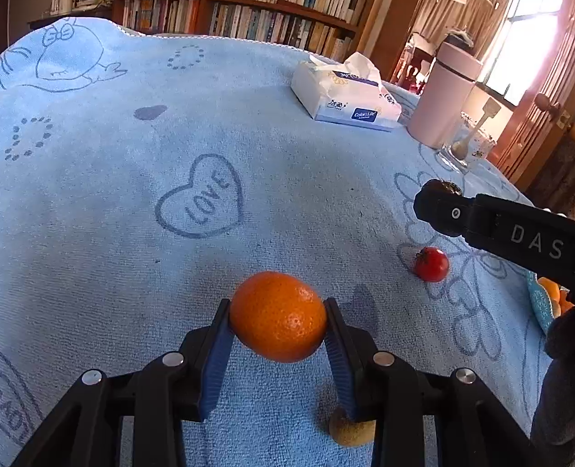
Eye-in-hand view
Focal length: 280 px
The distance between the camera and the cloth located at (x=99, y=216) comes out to 14.9 centimeters.
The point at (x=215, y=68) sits 32.6 centimeters from the camera.
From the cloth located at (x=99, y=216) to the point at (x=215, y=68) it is 27.9 centimeters.
